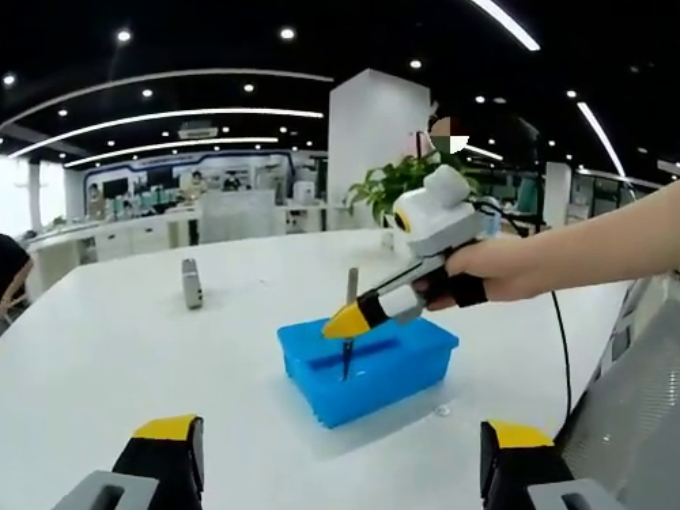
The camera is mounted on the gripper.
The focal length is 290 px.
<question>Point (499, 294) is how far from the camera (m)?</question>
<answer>About 0.24 m from the camera.</answer>
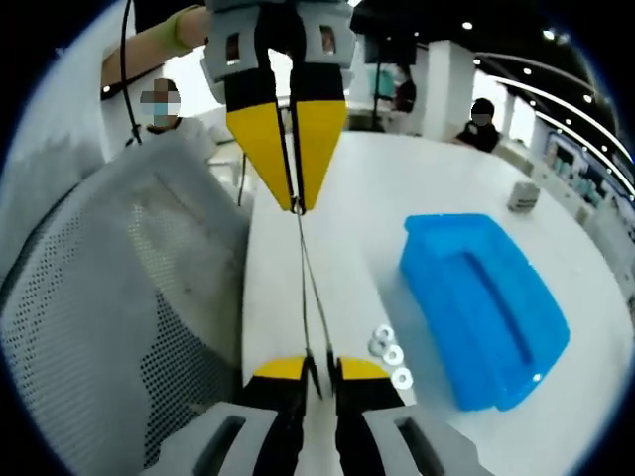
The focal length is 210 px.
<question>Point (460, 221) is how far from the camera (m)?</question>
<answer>About 0.18 m from the camera.</answer>
